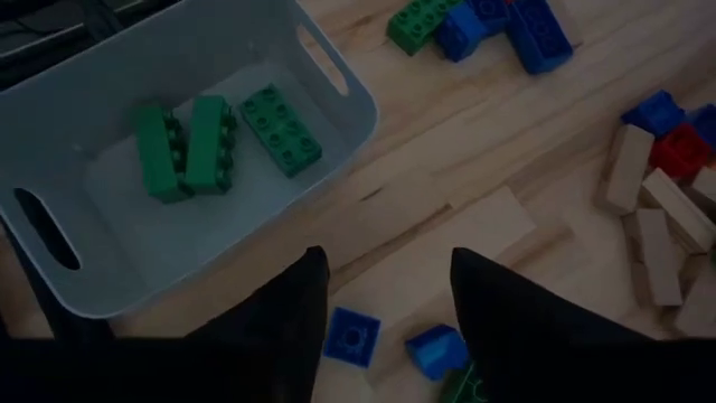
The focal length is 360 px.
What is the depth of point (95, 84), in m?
0.221
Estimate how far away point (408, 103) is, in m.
0.306
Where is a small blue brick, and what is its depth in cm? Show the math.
Pixel: (657, 115)
Edges: (643, 101), (665, 134)
Span in pixels = √((665 - 643)² + (134 - 101)²) = 40 px
Real span ≈ 3.3 cm
Depth = focal length · real span / span in pixels = 360 · 3.3 / 40 = 29.7 cm
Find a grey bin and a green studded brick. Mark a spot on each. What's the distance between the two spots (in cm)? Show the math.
Grey bin: pixel (217, 46), depth ≈ 25.9 cm
Green studded brick: pixel (292, 146), depth ≈ 26.3 cm
Offset across the image ≈ 8.9 cm
Depth offset = 26.3 - 25.9 = 0.4 cm
Total distance = √(offset across the image² + depth offset²) = √(8.9² + 0.4²) = 8.9 cm
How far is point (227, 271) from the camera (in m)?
0.263
